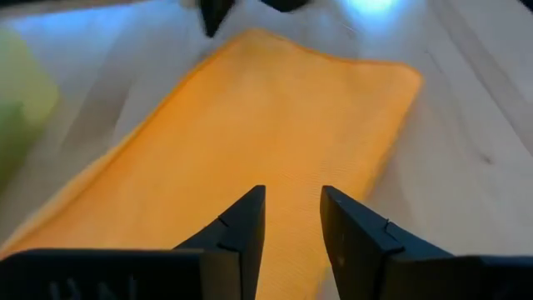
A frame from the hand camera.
how should the end effector move to reach the yellow towel seen at (280, 117), relative to itself
No need to be exact. Tell me briefly. -> Should be 0 cm to the left, 0 cm up and 13 cm forward.
